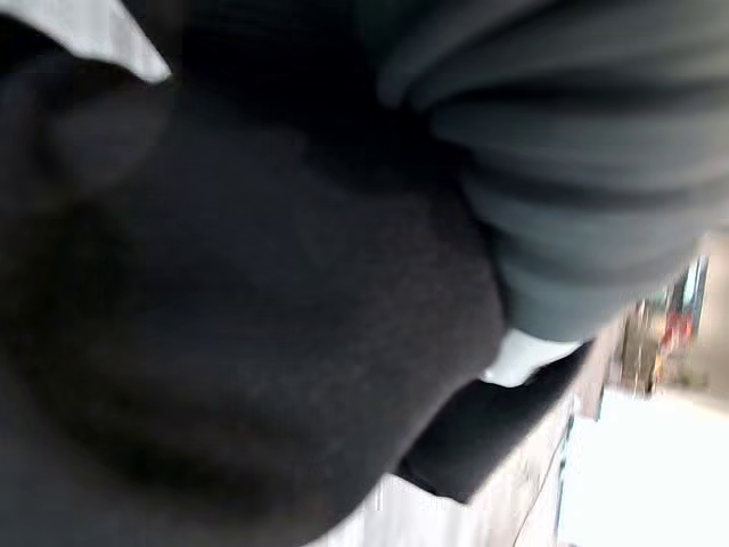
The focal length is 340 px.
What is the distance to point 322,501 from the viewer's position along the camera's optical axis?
80mm

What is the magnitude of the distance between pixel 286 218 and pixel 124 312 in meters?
0.039

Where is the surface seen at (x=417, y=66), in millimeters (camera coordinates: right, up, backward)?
(8, 38, -60)

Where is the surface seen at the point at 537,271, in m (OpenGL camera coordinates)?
(0.035, 0.003, -0.074)

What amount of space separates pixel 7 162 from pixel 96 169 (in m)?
0.014

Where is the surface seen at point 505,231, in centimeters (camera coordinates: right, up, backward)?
(2.7, 1.1, -7.1)

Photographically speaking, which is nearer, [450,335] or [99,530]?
[99,530]

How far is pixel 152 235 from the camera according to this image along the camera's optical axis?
0.248 ft

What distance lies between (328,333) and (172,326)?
0.032 m

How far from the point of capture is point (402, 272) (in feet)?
0.274

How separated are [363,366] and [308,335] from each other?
15 mm

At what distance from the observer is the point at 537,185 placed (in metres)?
0.062

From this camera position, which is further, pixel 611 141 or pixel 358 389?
pixel 358 389

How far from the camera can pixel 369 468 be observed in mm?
86

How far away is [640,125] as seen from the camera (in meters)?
0.054

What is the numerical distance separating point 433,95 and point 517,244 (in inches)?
1.31

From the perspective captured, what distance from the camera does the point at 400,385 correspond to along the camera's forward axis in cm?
8.5

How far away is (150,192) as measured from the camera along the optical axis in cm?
7.6

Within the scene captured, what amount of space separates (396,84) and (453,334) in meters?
0.058

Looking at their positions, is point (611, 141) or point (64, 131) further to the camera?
point (64, 131)

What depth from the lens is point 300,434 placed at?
3.05 inches
